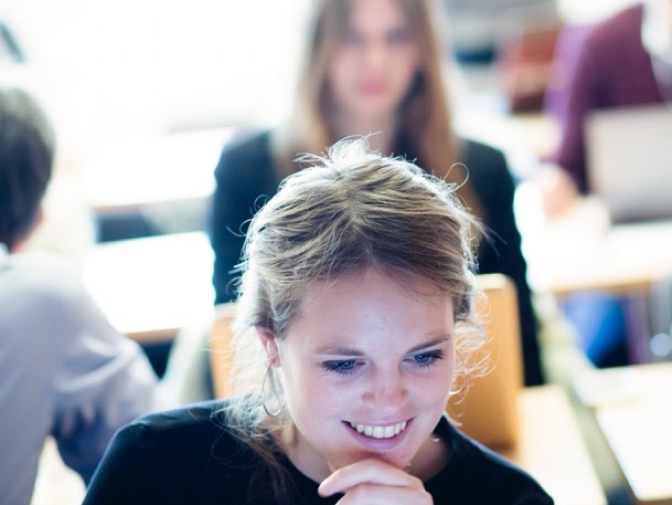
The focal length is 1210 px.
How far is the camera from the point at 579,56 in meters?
3.59

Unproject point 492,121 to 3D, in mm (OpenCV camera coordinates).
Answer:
(555, -465, 4230)

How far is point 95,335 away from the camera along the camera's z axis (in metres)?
1.68

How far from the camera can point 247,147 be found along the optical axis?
2448mm

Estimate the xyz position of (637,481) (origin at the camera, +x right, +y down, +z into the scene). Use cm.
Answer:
(41, 31, 164)

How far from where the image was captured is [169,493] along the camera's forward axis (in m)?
1.32

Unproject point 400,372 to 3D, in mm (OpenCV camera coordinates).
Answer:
(68, 127, 1281)

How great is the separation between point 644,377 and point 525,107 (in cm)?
231

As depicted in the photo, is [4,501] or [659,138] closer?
[4,501]

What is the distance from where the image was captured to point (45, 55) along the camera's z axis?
4924mm

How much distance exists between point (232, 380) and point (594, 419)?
721 mm

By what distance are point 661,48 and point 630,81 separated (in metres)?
0.13

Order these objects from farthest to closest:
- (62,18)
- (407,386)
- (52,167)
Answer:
(62,18) > (52,167) > (407,386)

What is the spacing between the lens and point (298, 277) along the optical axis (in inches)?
51.3

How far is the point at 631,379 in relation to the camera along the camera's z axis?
2005 mm

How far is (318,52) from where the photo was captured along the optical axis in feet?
7.98

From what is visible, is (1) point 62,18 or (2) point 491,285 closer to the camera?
(2) point 491,285

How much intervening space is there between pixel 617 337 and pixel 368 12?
3.80ft

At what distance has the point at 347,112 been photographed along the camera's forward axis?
8.11 feet

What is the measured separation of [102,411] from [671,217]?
1847mm

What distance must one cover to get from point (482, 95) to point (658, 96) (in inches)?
57.9

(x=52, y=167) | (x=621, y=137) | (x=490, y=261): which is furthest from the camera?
(x=621, y=137)

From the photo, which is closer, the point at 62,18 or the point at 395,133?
the point at 395,133
